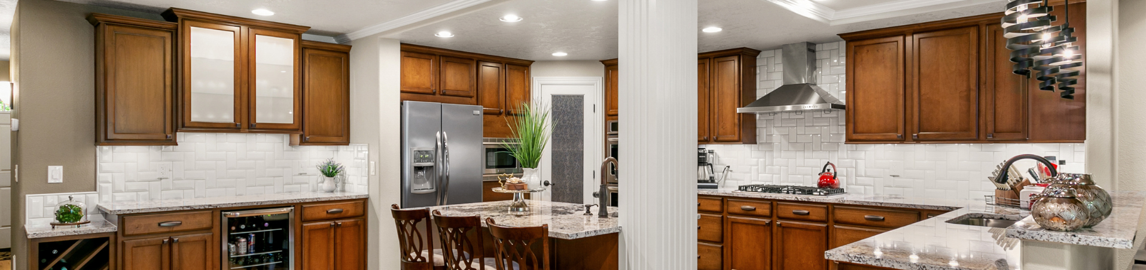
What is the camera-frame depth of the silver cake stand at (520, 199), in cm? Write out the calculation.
Edges: (491, 188), (546, 189)
Physical size across the view ≈ 32.4 cm
Size in the image = √((546 - 491)² + (189 - 188)²) = 55 px
Focal length ≈ 650 px
Depth = focal length · physical size / size in the image = 650 · 32.4 / 55 = 382.9 cm
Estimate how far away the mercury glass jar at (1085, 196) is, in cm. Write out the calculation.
Edges: (1059, 173), (1104, 219)
Physical size across the view ≈ 16.9 cm
Size in the image = √((1104 - 1059)² + (219 - 173)²) = 64 px
Depth = focal length · physical size / size in the image = 650 · 16.9 / 64 = 171.6 cm
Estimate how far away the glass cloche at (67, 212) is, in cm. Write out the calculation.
Edges: (54, 211), (87, 211)
Physical size across the view ≈ 20.2 cm
Size in the image = 87 - 54 = 33 px
Depth = focal length · physical size / size in the image = 650 · 20.2 / 33 = 397.9 cm
